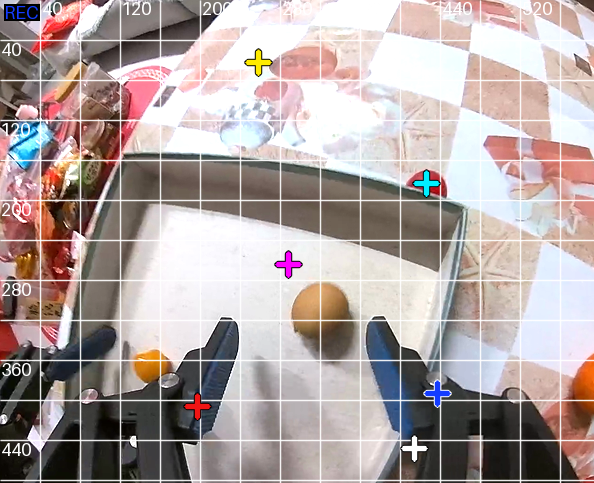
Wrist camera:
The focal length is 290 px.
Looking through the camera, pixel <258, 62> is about 198 millimeters away.
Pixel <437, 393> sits 65 millimeters from the camera.
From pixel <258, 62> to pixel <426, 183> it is 166 millimeters.
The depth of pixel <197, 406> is 65 millimeters.
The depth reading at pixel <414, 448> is 110 millimeters.
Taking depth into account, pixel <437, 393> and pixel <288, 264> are 100 millimeters apart.
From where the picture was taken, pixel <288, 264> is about 149 millimeters away.
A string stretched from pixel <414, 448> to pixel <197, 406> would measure 115 millimeters.
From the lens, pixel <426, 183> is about 123 millimeters away.
